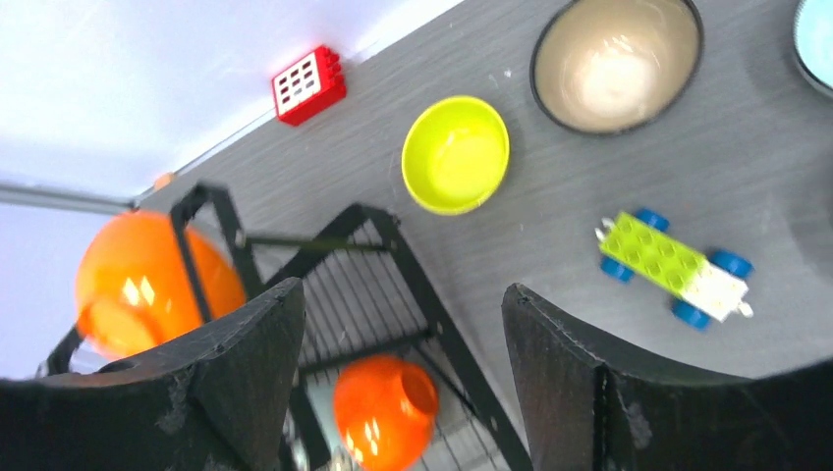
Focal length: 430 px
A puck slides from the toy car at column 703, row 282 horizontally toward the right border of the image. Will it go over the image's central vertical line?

no

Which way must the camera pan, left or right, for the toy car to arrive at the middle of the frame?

right

